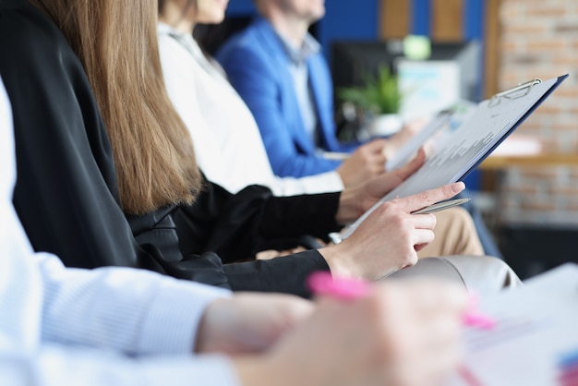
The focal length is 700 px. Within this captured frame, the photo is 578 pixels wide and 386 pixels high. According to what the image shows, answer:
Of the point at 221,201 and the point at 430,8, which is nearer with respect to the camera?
the point at 221,201

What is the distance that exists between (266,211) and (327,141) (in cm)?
143

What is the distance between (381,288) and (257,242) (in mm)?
904

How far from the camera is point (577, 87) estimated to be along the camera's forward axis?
4152 mm

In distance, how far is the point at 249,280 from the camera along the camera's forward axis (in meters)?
0.86

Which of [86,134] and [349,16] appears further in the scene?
[349,16]

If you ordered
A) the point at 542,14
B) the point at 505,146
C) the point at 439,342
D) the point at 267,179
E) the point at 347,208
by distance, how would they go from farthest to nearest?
the point at 542,14, the point at 505,146, the point at 267,179, the point at 347,208, the point at 439,342

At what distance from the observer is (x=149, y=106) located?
41.8 inches

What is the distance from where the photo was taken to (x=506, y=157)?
264cm

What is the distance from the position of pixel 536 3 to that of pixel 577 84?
546 millimetres

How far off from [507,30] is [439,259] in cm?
372

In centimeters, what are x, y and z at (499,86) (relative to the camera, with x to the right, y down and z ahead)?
(134, -68, 449)

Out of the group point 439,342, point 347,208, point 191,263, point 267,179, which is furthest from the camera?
point 267,179

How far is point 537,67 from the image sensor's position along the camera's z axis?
4.27 metres

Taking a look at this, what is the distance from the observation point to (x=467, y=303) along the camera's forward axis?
1.53 ft

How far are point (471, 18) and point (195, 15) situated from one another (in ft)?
10.9

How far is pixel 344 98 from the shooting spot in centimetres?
303

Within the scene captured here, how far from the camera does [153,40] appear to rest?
109cm

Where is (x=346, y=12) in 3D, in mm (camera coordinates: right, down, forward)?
(389, -1217, 4738)

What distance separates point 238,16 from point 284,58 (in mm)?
2375

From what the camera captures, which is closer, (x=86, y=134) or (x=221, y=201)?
(x=86, y=134)

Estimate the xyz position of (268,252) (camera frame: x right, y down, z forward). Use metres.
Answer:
(-0.04, 0.11, 1.29)

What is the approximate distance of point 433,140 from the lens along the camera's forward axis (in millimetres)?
1754
